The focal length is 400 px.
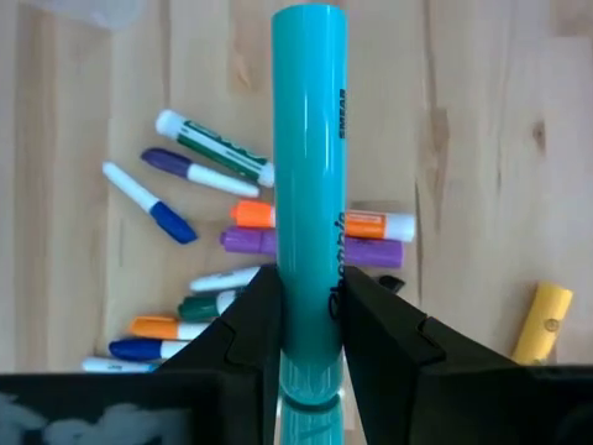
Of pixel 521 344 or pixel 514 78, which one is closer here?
pixel 521 344

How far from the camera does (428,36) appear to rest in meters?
0.285

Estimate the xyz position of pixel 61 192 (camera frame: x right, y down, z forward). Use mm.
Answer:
(-176, -23, 291)

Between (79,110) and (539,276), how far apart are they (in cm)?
34.6

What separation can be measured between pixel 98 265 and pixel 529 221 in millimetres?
302

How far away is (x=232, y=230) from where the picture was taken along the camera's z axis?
271 mm

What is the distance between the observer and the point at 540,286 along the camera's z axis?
0.856 ft

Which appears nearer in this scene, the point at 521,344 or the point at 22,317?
the point at 521,344

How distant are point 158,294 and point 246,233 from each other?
80mm

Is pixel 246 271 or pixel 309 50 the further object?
pixel 246 271

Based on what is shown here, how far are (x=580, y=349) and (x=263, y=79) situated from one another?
0.280m

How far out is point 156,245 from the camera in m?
0.285

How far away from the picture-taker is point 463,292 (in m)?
0.274

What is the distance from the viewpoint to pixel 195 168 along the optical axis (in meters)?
0.276

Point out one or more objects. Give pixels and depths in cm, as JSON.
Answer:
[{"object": "yellow marker", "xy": [539, 323], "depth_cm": 25.4}]

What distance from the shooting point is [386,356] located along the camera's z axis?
0.235ft

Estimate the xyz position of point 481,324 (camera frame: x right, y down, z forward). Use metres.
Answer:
(0.122, 0.068, 0.273)

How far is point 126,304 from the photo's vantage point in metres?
0.284
